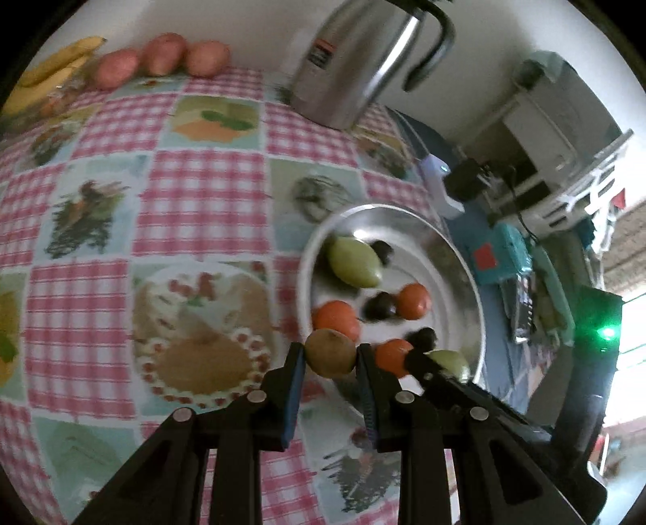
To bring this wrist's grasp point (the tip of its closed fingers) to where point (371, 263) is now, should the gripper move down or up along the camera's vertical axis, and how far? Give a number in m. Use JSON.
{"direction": "up", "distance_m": 0.053}

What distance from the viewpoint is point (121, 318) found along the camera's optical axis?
138 millimetres

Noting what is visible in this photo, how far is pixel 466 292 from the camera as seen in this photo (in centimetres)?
27.9

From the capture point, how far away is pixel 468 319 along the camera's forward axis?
273mm

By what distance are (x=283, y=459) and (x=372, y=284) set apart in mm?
167

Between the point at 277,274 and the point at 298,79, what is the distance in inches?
11.32

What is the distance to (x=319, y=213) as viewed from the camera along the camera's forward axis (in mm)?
248

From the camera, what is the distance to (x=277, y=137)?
25.8 centimetres

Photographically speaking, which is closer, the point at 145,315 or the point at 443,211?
the point at 145,315

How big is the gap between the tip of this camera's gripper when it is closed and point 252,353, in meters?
0.076

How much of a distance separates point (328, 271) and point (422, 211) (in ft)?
0.653

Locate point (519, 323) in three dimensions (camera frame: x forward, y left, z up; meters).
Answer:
(0.350, -0.351, -0.071)

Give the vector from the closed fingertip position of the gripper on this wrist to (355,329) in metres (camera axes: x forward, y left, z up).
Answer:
(0.055, -0.021, 0.000)

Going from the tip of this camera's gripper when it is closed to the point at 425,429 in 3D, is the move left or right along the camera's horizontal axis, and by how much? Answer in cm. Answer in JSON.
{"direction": "right", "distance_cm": 2.7}

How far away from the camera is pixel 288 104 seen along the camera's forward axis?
0.297 m

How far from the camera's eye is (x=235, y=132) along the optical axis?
0.234 meters

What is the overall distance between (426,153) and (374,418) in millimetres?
498

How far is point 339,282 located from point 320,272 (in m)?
0.022

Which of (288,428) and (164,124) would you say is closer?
(288,428)

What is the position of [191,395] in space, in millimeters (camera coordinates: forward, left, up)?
(147, 98, -80)

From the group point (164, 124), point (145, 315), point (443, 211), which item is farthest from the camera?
point (443, 211)

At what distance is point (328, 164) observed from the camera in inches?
10.96

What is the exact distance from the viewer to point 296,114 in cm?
29.4

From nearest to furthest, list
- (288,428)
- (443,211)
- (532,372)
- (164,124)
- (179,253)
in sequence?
(288,428) < (179,253) < (164,124) < (443,211) < (532,372)

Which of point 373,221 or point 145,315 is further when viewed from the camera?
point 373,221

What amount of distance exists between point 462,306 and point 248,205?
0.273 m

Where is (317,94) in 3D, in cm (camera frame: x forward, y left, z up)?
(26.5, 1.4, 25.8)
